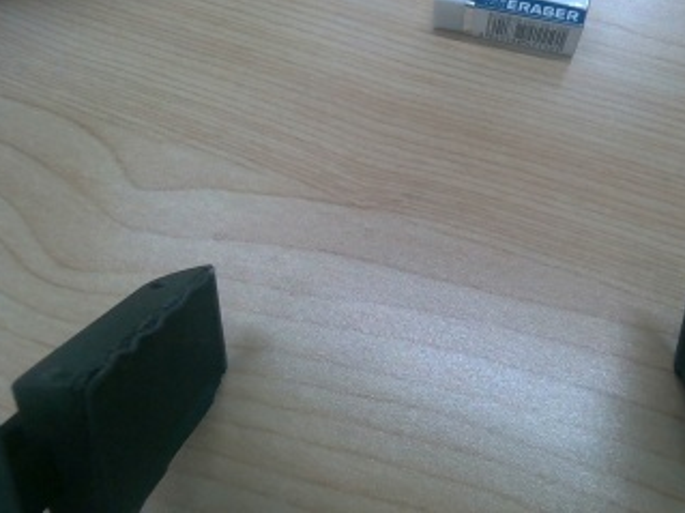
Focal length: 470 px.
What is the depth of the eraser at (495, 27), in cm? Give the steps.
Real size: about 4.3 cm
Edges: (434, 27), (583, 27)
Size in the image = 583 - 434 = 149 px
Depth = focal length * real size / size in the image = 470 * 4.3 / 149 = 13.6 cm
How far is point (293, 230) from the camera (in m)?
0.111
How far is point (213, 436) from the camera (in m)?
0.090
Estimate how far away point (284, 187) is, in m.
0.116
